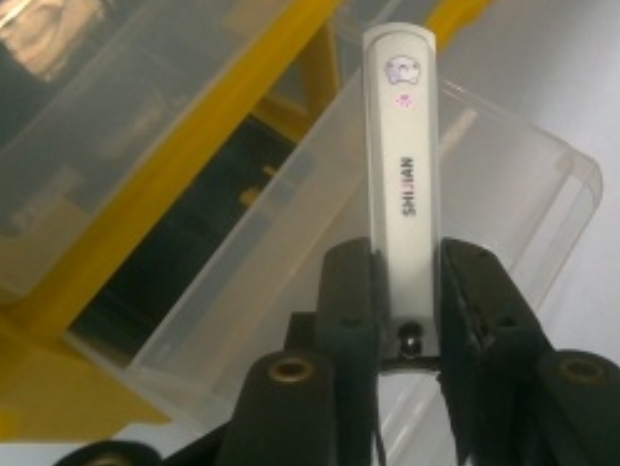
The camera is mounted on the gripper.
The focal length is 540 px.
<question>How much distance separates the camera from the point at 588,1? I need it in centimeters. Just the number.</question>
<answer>28.6</answer>
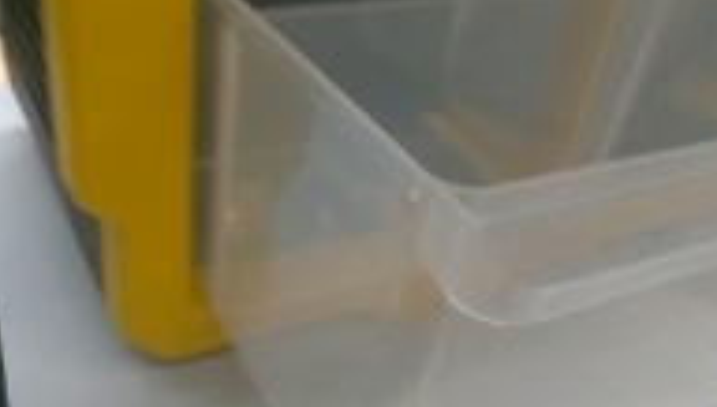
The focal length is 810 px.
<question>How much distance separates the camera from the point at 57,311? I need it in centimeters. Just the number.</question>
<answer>21.5</answer>
